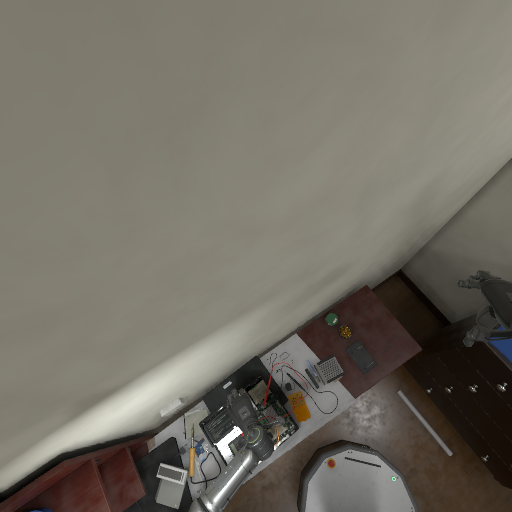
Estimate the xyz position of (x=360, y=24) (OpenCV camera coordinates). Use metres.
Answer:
(0.086, -0.190, 0.258)

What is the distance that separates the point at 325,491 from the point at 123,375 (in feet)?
4.990

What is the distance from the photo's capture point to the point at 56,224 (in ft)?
0.791

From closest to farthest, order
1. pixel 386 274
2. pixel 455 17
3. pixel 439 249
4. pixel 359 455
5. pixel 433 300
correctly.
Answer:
pixel 455 17
pixel 359 455
pixel 439 249
pixel 386 274
pixel 433 300

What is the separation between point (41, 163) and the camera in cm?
19.8

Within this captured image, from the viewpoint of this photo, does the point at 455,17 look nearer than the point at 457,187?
Yes

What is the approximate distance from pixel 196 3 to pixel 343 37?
5.45 inches

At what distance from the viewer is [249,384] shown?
54.17 inches

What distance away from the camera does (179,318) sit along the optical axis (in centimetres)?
54.3

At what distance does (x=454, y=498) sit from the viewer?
177.9cm

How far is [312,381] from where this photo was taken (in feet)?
4.560

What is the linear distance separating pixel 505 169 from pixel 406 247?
1.599ft

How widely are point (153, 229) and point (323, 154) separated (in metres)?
0.223

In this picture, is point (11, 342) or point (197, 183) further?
point (11, 342)

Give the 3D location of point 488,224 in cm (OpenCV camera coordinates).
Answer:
(108.3, -14.7, 146.5)

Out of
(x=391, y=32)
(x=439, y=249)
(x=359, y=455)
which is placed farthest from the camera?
(x=439, y=249)

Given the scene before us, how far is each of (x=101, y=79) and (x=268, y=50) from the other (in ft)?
0.389

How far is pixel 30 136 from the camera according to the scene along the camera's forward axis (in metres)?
0.182

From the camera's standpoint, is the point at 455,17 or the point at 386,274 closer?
the point at 455,17

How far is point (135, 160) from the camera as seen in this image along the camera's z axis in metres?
0.237

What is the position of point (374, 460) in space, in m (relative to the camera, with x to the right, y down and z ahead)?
(0.622, 1.074, 1.653)

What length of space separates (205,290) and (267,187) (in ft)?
0.713

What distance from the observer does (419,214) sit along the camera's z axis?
105.4 centimetres
